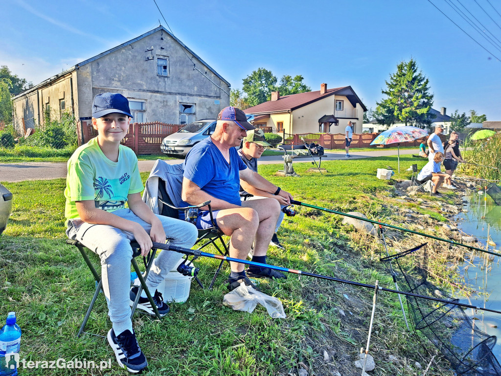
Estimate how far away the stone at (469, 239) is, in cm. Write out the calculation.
Opposite edges: (461, 238), (476, 240)
Actual size ≈ 26.3 cm
Size in pixels = sqrt((476 - 461)^2 + (240 - 238)^2) = 15 px
Focal length ≈ 360 px
Depth = focal length * actual size / size in pixels = 360 * 26.3 / 15 = 631.2 cm
